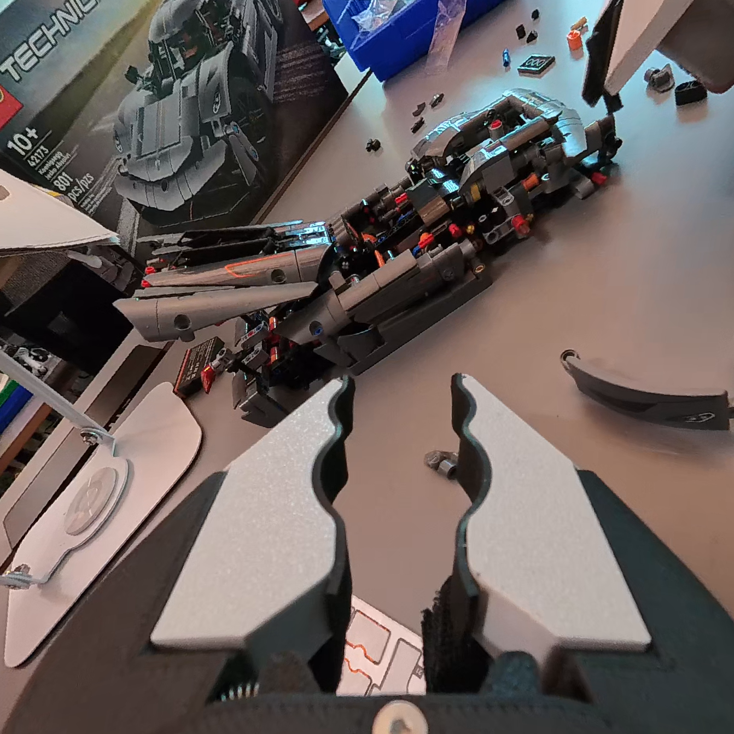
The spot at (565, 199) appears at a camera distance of 27.0 centimeters.
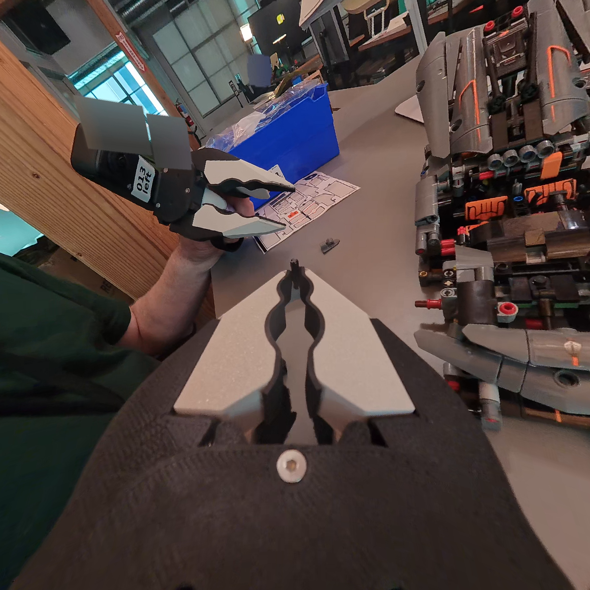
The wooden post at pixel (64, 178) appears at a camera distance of 48.4 centimeters.
